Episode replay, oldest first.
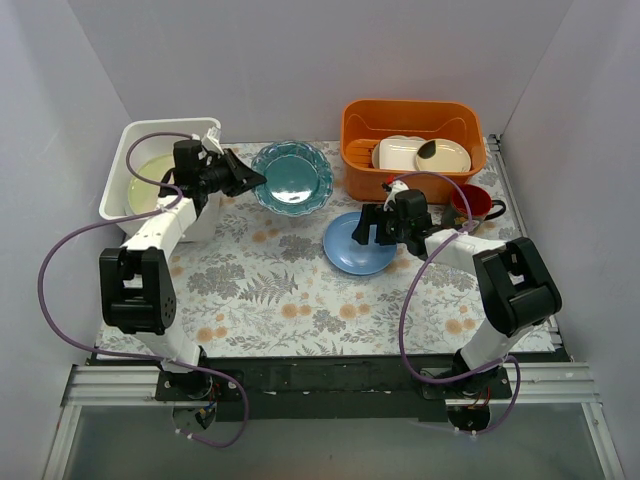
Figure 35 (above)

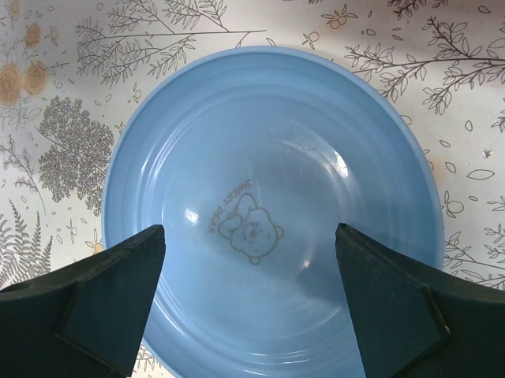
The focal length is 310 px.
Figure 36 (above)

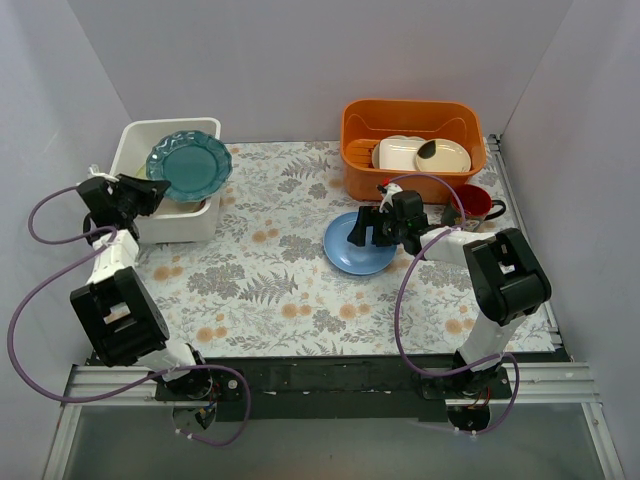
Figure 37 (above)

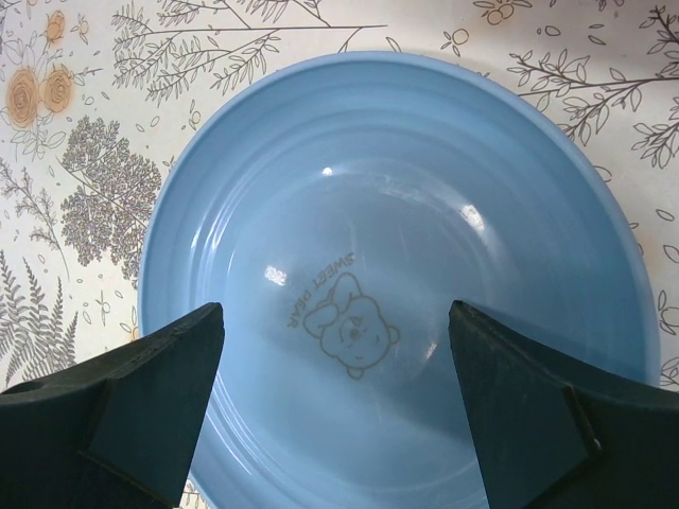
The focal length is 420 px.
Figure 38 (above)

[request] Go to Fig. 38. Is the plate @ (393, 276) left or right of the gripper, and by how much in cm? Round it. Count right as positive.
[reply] 2
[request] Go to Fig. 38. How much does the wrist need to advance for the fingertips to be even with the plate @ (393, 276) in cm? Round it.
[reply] 2
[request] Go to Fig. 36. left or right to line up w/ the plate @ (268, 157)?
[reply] right
